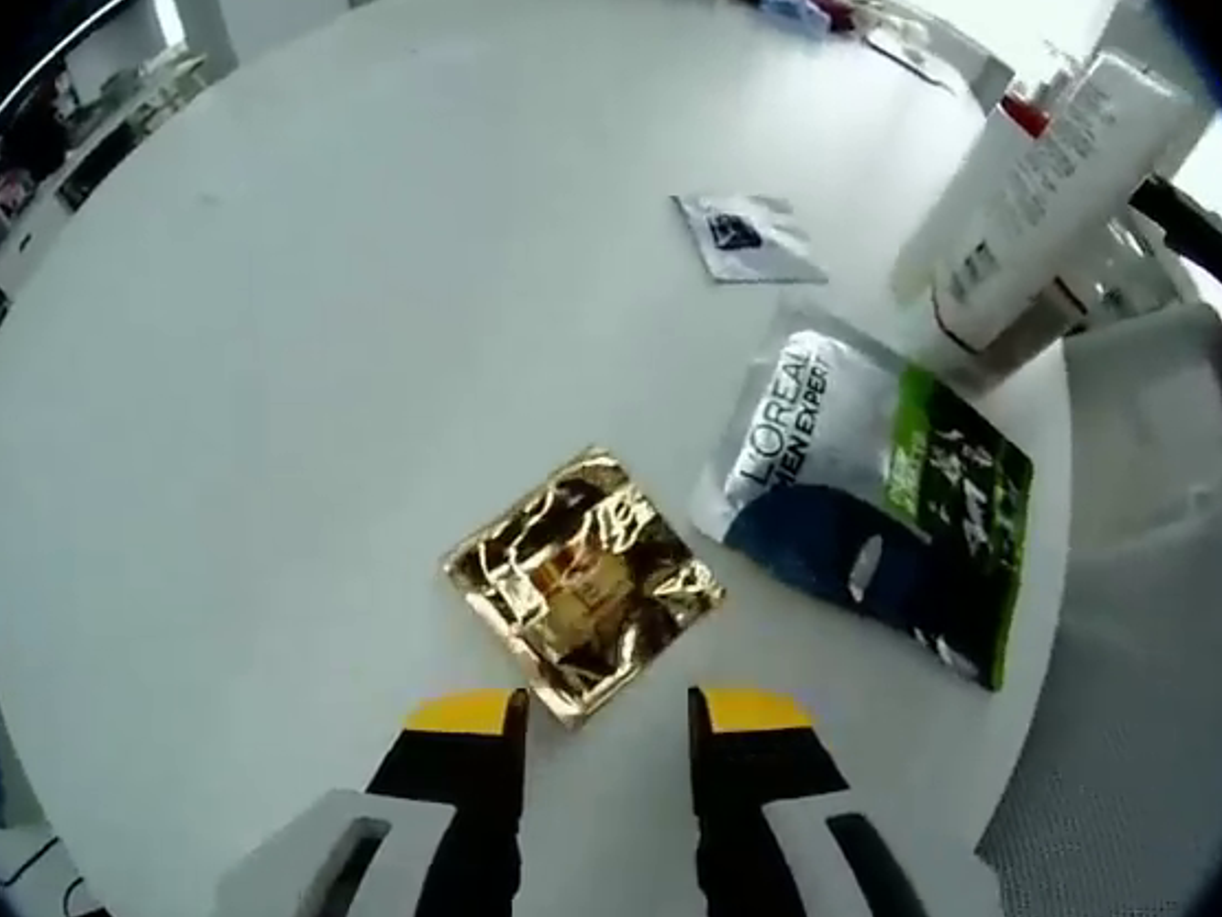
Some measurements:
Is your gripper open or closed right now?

Open

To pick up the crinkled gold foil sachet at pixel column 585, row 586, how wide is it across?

2.5in

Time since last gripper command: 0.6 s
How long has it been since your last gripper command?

It has been 0.6 seconds since my last gripper command.

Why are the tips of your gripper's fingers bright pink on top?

They're yellow, not pink.

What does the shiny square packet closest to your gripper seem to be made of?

Crinkled foil

